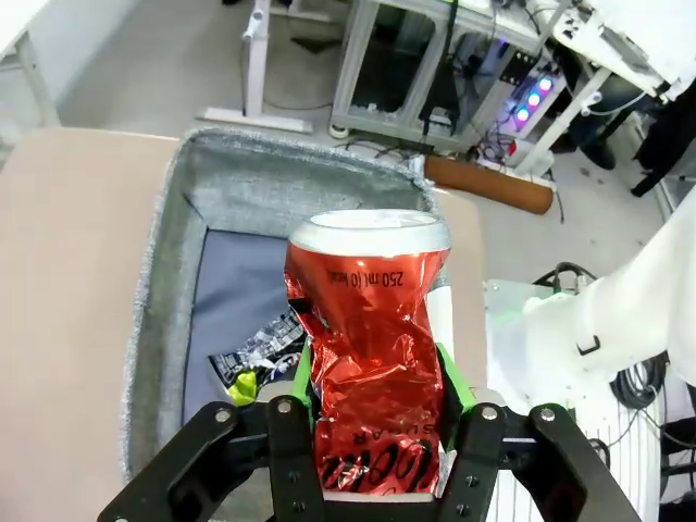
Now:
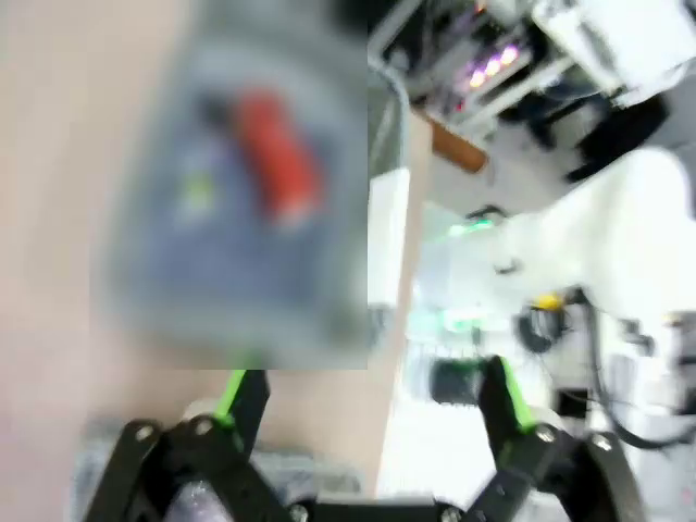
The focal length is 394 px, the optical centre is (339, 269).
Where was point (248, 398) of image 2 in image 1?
on the gripper
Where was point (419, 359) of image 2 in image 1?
hidden
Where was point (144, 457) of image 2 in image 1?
on the gripper
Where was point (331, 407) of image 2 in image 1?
out of view
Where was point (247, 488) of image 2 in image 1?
on the gripper
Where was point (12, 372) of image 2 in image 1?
out of view
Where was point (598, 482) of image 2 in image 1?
on the gripper
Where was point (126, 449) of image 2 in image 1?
on the gripper
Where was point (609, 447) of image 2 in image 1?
on the gripper
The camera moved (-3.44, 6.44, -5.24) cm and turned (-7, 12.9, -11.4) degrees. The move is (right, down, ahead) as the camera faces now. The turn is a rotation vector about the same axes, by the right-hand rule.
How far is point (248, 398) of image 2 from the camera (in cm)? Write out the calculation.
In image 1: it moves with the camera, so can't triangulate
Estimated depth ≈ 12.3 cm
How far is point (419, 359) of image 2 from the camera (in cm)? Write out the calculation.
In image 1: hidden, so can't triangulate
Estimated depth ≈ 53.1 cm
